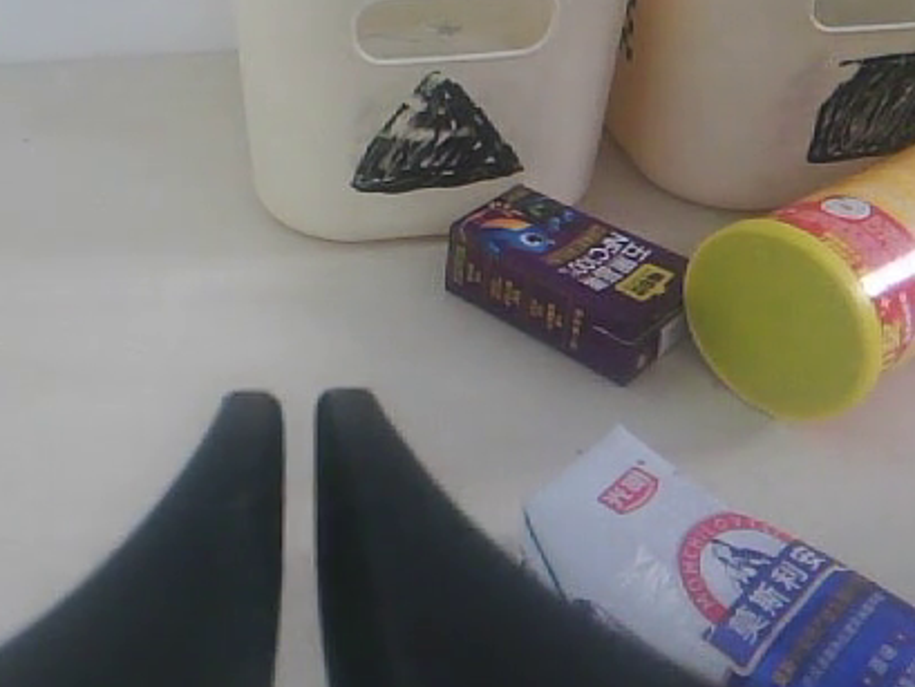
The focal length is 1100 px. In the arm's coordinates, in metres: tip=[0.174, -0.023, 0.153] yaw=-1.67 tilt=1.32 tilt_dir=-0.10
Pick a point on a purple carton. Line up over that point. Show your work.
Purple carton: pixel (582, 285)
Where the gripper would land: below the picture
Gap right in the picture ≈ 0.099 m
Gap up in the picture ≈ 0.234 m
Picture right, in the arm's axes = (cos(yaw), sin(yaw)) = (cos(-1.67), sin(-1.67)) = (-0.099, -0.995)
Picture up, in the arm's axes = (-sin(yaw), cos(yaw)) = (0.995, -0.099)
Move = gap right · picture right + gap up · picture up = 0.099 · (-0.099, -0.995) + 0.234 · (0.995, -0.099) = (0.223, -0.122) m
Target = tip + move = (0.174, -0.023) + (0.223, -0.122) = (0.397, -0.145) m
Distance to move = √(0.223² + (-0.122)²) = 0.254 m
Lined up to begin with (within 0.02 m)? 0.254 ≥ 0.02, so no
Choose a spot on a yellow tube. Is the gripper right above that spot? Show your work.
Yellow tube: pixel (810, 298)
Where the gripper would land: below the picture
Gap right in the picture ≈ 0.155 m
Gap up in the picture ≈ 0.187 m
Picture right, in the arm's axes = (cos(yaw), sin(yaw)) = (cos(-1.67), sin(-1.67)) = (-0.099, -0.995)
Picture up, in the arm's axes = (-sin(yaw), cos(yaw)) = (0.995, -0.099)
Move = gap right · picture right + gap up · picture up = 0.155 · (-0.099, -0.995) + 0.187 · (0.995, -0.099) = (0.171, -0.173) m
Target = tip + move = (0.174, -0.023) + (0.171, -0.173) = (0.345, -0.196) m
Distance to move = √(0.171² + (-0.173)²) = 0.243 m
Lined up (within 0.02 m)? 0.243 ≥ 0.02, so no
